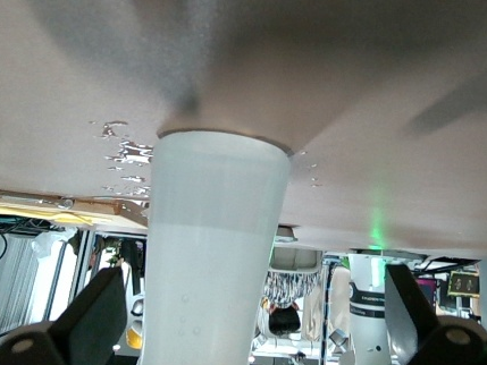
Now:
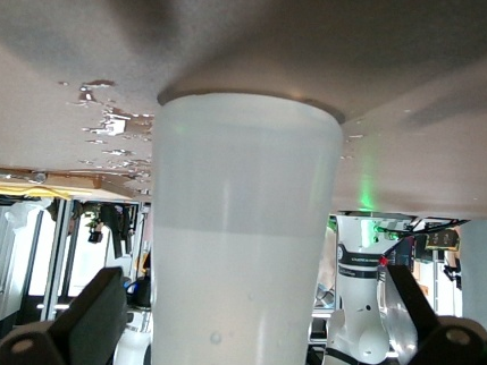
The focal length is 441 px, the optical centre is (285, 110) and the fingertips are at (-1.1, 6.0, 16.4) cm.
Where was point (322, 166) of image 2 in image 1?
[270, 187]
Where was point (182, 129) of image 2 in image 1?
[171, 157]
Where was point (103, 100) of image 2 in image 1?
[120, 134]
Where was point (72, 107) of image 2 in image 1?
[97, 139]
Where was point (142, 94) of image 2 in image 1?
[147, 130]
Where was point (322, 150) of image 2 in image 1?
[271, 173]
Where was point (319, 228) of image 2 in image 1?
[267, 240]
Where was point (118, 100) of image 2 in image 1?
[130, 135]
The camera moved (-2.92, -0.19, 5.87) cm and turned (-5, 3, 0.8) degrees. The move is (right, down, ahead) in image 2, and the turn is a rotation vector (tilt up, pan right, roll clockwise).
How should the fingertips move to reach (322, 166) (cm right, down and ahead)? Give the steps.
Match in image 1: (270, 187)
Lens distortion: small
Corrected for the turn = (270, 187) rotated by (5, -3, -0.8) degrees = (248, 148)
Disparity in x = 248 - 322 = -74 px
Pixels from centre = 248 - 285 = -37 px
Depth = (focal length * move right - pixels from centre * move ahead) / disparity = (441 * (-2.92) - (-37) * 5.87) / (-74) = (-1287.72 - (-217.19)) / (-74) = -1070.53 / (-74) = 14.5 cm
Right of the camera = (x - centre x) * depth / focal length = (322 - 285) * 14.5 / 441 = 1.2 cm
Down from the camera = (y - centre y) * depth / focal length = (166 - 110) * 14.5 / 441 = 1.8 cm
From the fingertips = (right, down, depth) - fingertips = (1.2, 1.8, 14.5) - (-1.1, 6.0, 16.4) = (2.3, -4.2, -1.9) cm
Between the fingers? no
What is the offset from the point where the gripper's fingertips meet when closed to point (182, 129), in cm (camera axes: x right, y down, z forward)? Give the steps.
Match in image 1: (171, 157)
Lens distortion: small
Corrected for the turn = (171, 157) rotated by (5, -3, -0.8) degrees = (147, 121)
Disparity in x = 147 - 182 = -35 px
Pixels from centre = 147 - 285 = -138 px
Depth = (focal length * move right - pixels from centre * move ahead) / disparity = (441 * (-2.92) - (-138) * 5.87) / (-35) = (-1287.72 - (-810.06)) / (-35) = -477.66 / (-35) = 13.6 cm
Right of the camera = (x - centre x) * depth / focal length = (182 - 285) * 13.6 / 441 = -3.2 cm
Down from the camera = (y - centre y) * depth / focal length = (129 - 110) * 13.6 / 441 = 0.6 cm
From the fingertips = (right, down, depth) - fingertips = (-3.2, 0.6, 13.6) - (-1.1, 6.0, 16.4) = (-2.1, -5.4, -2.8) cm
Between the fingers? no
